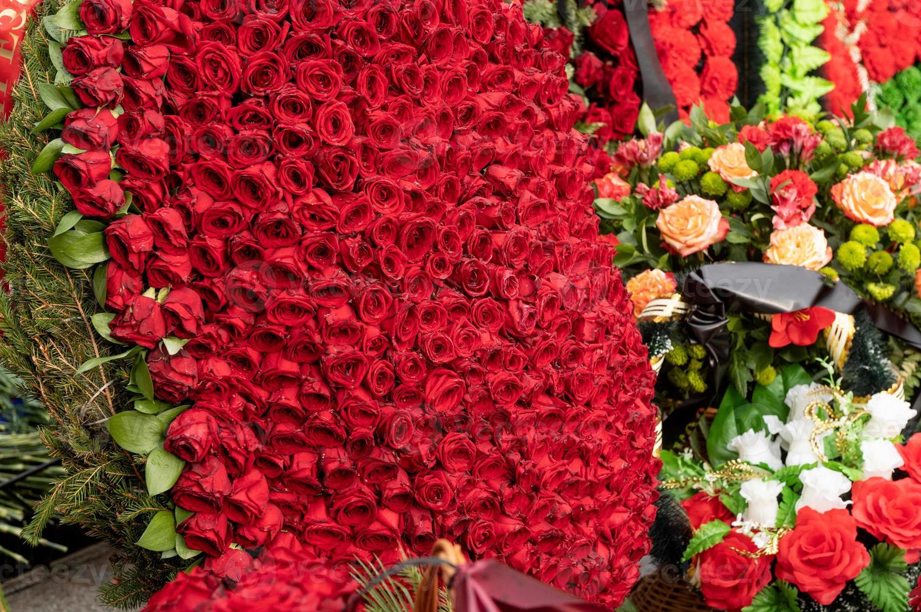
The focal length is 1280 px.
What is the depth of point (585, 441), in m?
1.135
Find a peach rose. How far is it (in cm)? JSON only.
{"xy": [800, 246], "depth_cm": 148.9}
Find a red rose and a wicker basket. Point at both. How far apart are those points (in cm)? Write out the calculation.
Red rose: at (821, 553), depth ~ 128.3 cm
Wicker basket: at (667, 596), depth ~ 143.9 cm
Offset in the image plane ~ 15.2 cm
Depth offset = 143.9 - 128.3 = 15.6 cm
Straight-line distance = sqrt(offset in the image plane**2 + depth offset**2) = sqrt(15.2**2 + 15.6**2) = 21.8 cm
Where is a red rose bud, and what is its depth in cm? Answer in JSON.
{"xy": [91, 54], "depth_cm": 99.1}
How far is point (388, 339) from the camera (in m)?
1.048
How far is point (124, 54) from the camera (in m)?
1.002
